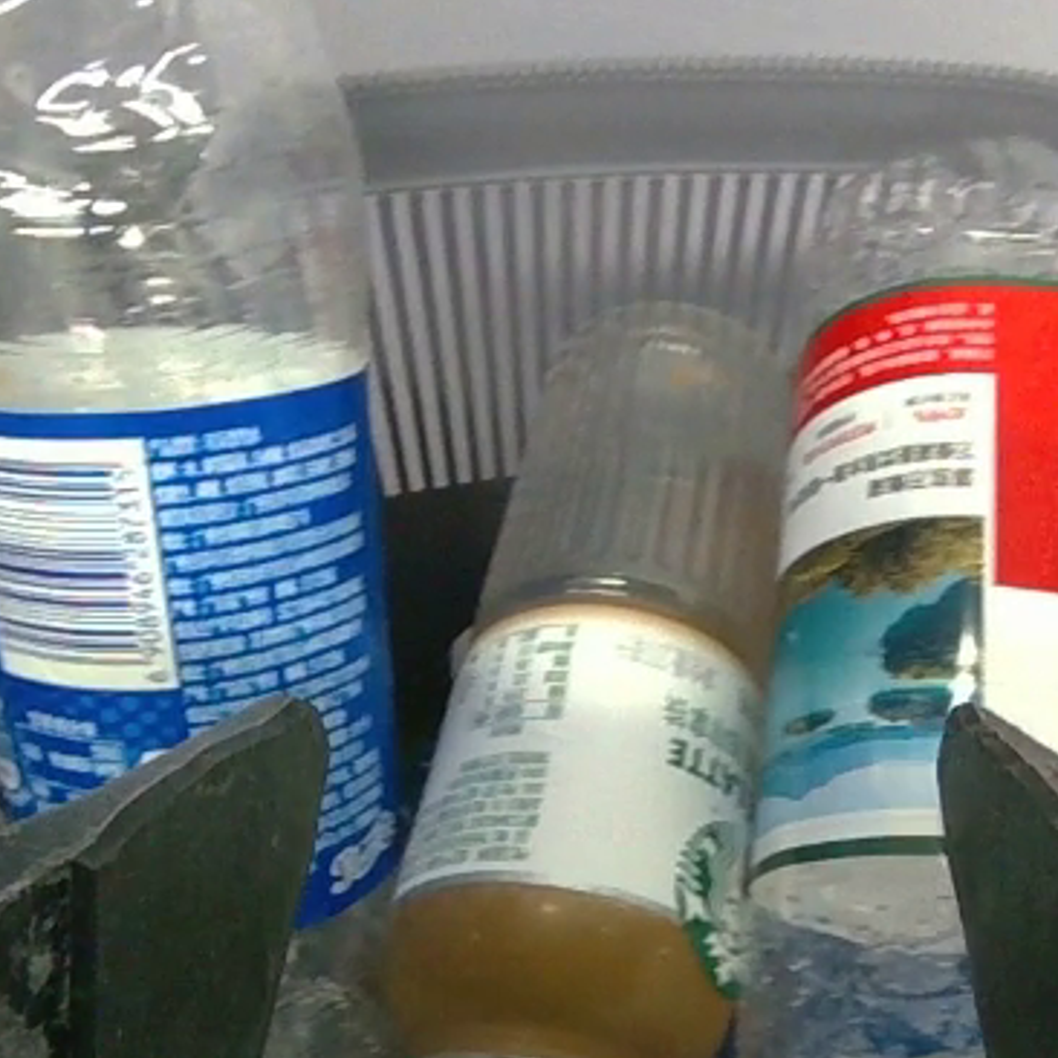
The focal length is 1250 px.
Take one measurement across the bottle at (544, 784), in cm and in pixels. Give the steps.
Real size ≈ 4.7 cm
Edge pixels: (431, 773), (744, 806)
Size in the image = √((744 - 431)² + (806 - 773)²) = 315 px
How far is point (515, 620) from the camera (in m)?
0.201
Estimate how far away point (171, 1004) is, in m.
0.106
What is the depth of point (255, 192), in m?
0.152
